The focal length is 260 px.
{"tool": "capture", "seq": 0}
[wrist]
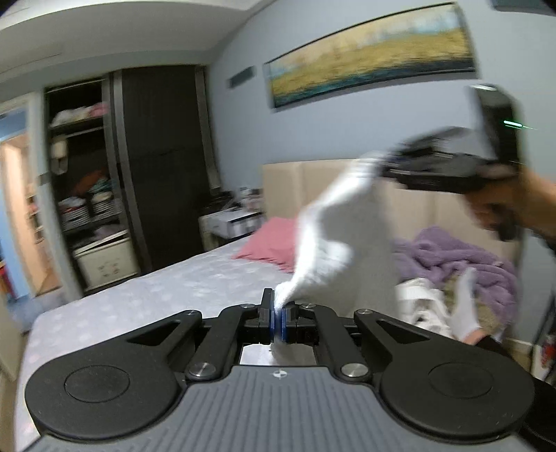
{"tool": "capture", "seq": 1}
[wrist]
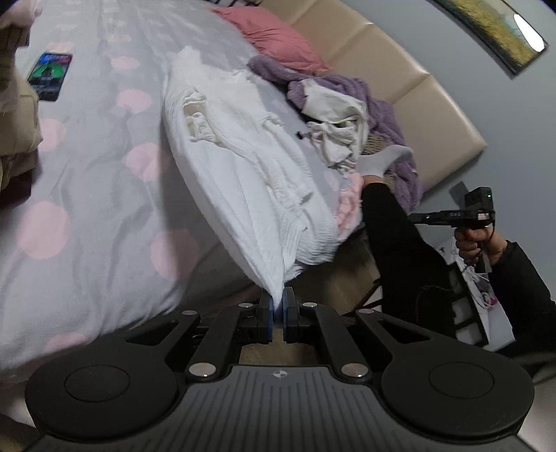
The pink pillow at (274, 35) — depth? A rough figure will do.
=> 1.0 m, roughly.
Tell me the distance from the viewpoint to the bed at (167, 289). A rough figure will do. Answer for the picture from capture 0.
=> Somewhere near 1.2 m.
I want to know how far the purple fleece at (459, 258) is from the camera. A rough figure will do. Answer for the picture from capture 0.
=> Around 0.8 m.
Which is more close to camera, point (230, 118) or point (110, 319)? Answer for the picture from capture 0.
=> That's point (110, 319).
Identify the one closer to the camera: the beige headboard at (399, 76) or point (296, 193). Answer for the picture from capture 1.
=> The closer one is point (296, 193).
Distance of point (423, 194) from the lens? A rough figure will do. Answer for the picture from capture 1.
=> I'd estimate 1.2 m.
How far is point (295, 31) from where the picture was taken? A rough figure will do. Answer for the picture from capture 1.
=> Depth: 1.1 m.
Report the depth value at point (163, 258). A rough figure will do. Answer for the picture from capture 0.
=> About 2.3 m.
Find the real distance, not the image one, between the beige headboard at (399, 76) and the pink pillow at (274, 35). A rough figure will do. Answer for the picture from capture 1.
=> Roughly 0.7 m in a straight line.
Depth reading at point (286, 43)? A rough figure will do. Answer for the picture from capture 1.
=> Maybe 1.0 m.
